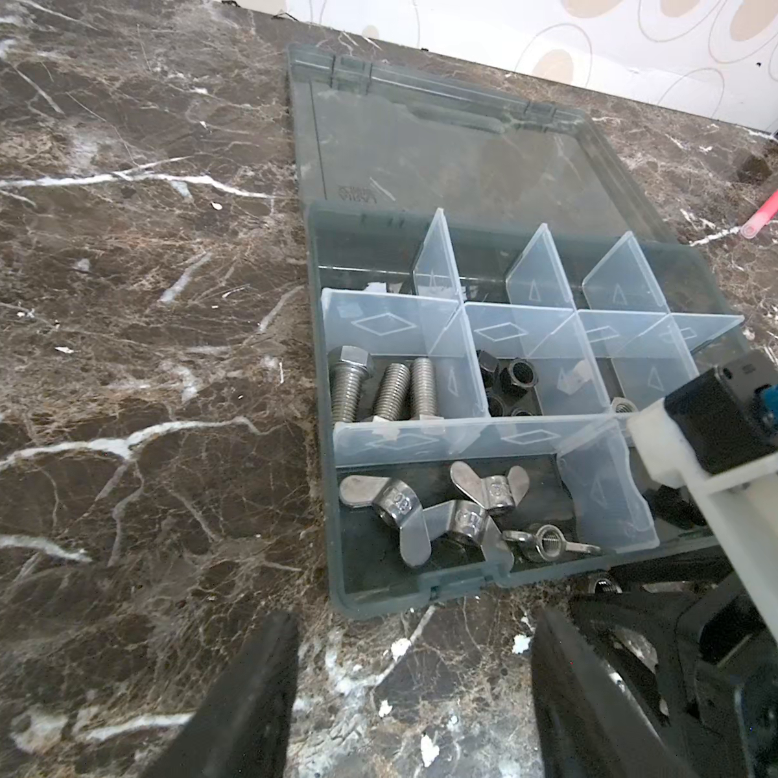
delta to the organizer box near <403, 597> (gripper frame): Left 0.003 metres; down 0.055 metres; forward 0.055 metres.
